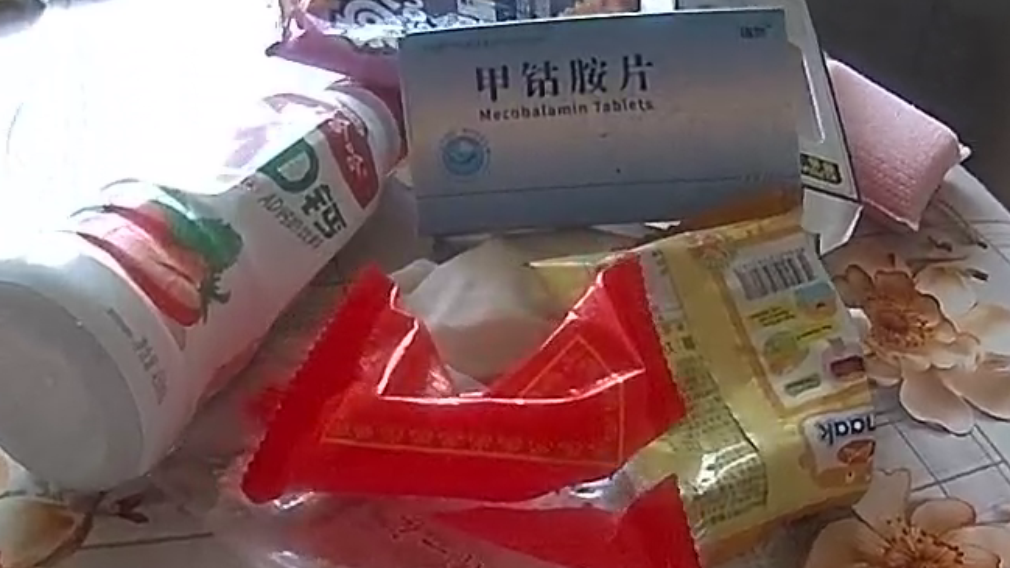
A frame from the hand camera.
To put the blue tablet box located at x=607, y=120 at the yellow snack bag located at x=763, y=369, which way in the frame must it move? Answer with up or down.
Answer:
down
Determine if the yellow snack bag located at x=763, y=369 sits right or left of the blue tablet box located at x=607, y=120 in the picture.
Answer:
right
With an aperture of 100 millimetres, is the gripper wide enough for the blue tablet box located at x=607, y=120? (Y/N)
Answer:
Y
